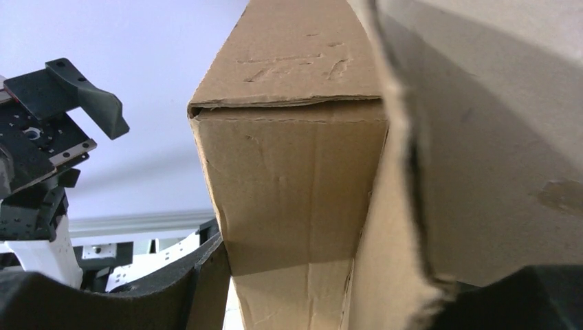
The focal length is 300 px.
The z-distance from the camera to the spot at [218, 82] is 9 centimeters.
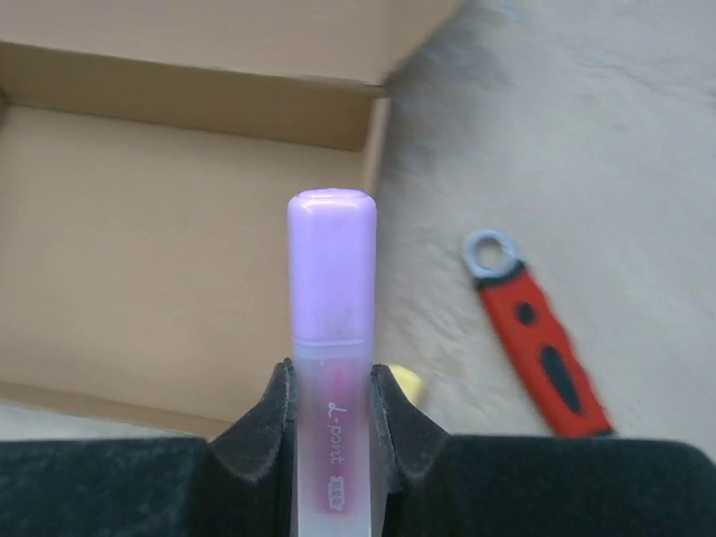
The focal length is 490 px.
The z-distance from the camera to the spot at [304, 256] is 12 centimeters.
